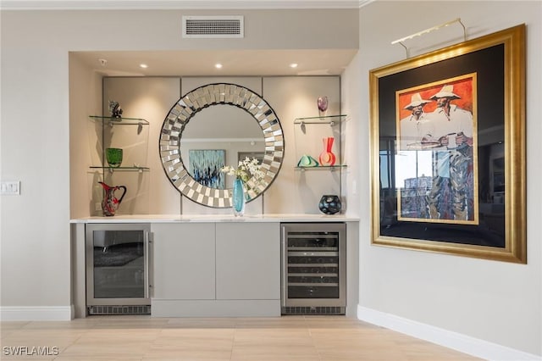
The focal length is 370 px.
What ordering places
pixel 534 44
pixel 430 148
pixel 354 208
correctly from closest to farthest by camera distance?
pixel 534 44, pixel 430 148, pixel 354 208

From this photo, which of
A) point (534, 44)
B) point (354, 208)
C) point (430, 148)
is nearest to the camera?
point (534, 44)

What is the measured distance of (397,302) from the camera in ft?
9.90

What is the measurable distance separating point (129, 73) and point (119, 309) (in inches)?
90.2

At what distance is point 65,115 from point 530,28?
140 inches

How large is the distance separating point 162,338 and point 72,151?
70.4 inches

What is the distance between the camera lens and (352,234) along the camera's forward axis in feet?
10.9

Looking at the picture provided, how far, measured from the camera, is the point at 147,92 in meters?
3.91

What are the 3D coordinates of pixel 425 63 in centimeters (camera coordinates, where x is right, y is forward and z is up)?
(116, 282, 88)

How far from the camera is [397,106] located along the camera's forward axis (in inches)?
118

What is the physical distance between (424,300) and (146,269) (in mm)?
2326

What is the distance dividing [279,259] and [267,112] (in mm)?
1527

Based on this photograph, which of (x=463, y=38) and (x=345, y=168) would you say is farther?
(x=345, y=168)

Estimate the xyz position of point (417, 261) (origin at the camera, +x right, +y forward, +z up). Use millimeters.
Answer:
(1135, 2893, -625)

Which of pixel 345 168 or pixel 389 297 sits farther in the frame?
pixel 345 168

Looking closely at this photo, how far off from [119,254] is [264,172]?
5.20 feet

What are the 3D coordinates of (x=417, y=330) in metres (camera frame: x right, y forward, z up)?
(1.13, 2.89, -1.16)

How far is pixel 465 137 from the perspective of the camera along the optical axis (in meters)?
2.60

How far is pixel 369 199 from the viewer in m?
3.20

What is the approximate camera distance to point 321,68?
12.0ft

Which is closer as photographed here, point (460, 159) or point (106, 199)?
point (460, 159)

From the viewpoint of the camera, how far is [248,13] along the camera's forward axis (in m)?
3.23

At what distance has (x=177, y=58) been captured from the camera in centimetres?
340
